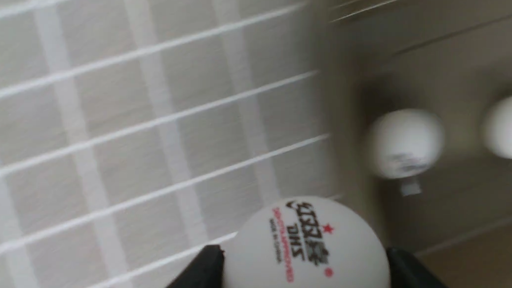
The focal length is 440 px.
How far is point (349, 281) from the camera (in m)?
0.09
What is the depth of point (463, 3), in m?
0.28
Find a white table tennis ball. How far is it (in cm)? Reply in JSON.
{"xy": [306, 272], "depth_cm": 9.0}
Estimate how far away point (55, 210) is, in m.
0.25
